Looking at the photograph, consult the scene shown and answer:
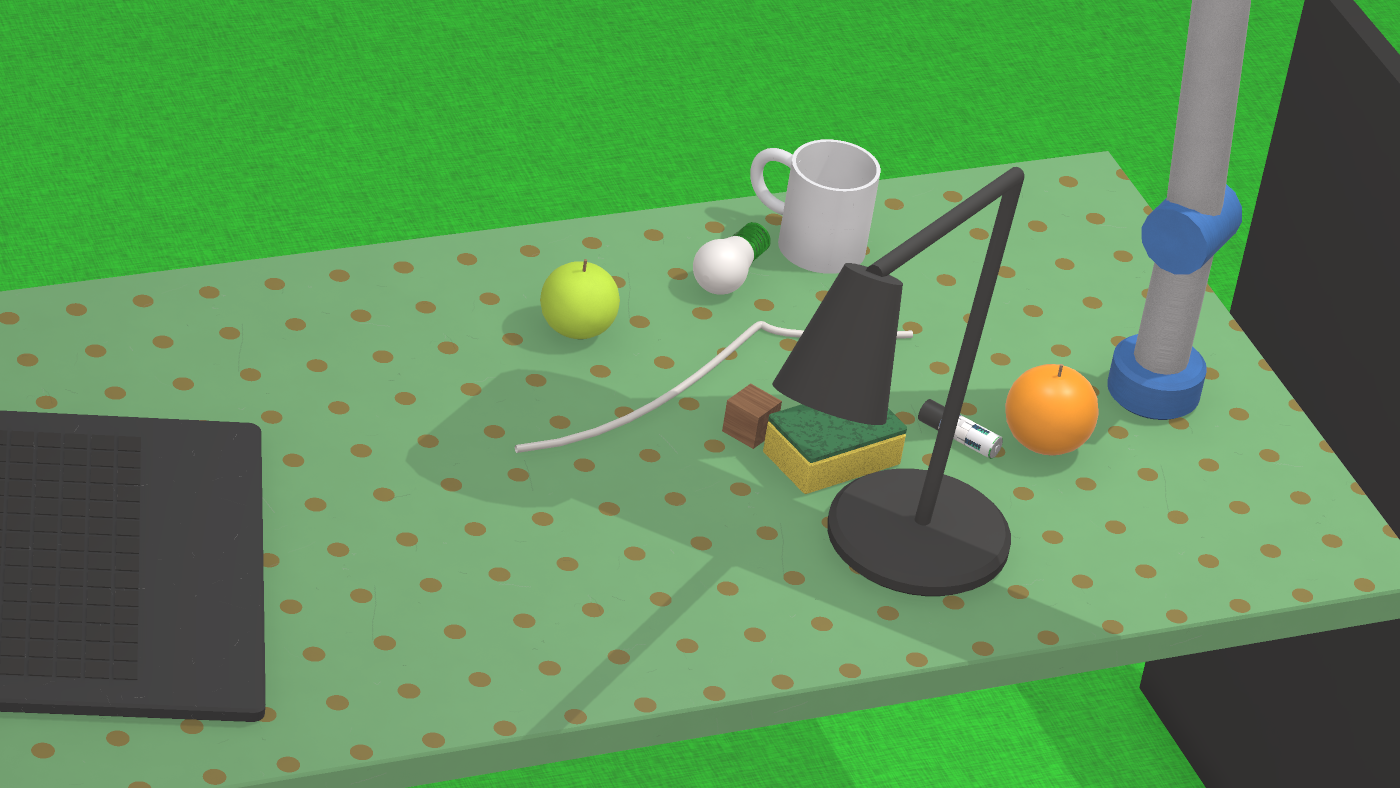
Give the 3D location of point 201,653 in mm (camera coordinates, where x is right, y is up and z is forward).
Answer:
(-340, -177, 3321)

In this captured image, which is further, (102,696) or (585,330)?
(585,330)

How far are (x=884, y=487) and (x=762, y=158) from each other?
0.359m

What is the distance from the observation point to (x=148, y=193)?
189.89 inches

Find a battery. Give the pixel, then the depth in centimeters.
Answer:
(963, 431), 362.3 centimeters

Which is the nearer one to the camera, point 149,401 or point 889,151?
point 149,401

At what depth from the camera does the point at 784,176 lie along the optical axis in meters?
4.987

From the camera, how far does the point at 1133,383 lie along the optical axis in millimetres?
3673

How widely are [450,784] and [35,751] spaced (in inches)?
38.85

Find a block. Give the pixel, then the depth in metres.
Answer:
(749, 415), 3.584 metres

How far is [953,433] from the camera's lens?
3.491 m

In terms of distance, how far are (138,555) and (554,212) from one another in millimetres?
1540

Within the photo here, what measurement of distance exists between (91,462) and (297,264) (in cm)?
30.9

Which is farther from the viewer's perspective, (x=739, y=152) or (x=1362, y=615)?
(x=739, y=152)

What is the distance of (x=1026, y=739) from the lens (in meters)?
4.338

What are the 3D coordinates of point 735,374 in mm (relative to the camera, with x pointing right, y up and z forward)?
(27, 15, 3667)

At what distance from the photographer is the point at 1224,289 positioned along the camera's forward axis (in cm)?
492.7

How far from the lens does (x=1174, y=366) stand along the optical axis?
3674 millimetres

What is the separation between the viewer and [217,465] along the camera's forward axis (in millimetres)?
3483
